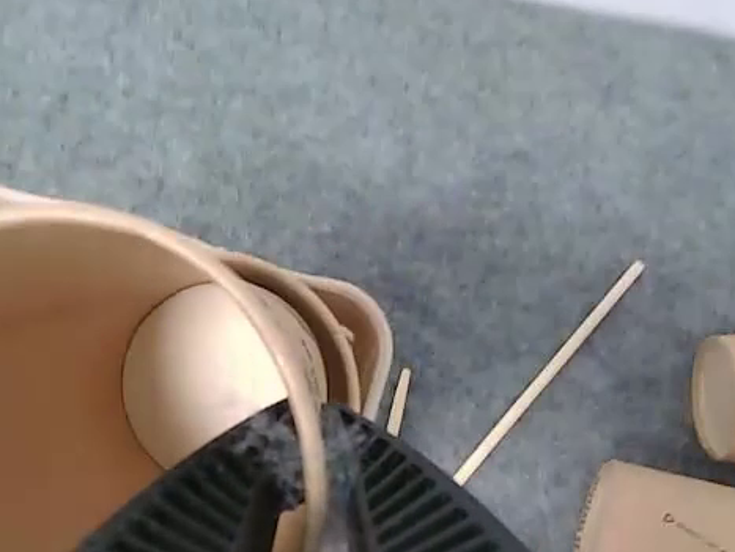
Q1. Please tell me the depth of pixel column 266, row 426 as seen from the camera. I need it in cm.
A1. 11.6

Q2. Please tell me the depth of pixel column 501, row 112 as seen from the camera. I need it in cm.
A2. 37.1

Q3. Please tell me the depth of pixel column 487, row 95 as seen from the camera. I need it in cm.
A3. 37.4

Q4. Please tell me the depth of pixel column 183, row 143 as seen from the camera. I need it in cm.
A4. 36.4

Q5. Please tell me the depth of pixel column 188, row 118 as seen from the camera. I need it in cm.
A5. 36.8

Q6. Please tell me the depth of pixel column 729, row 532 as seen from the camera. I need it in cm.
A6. 24.9

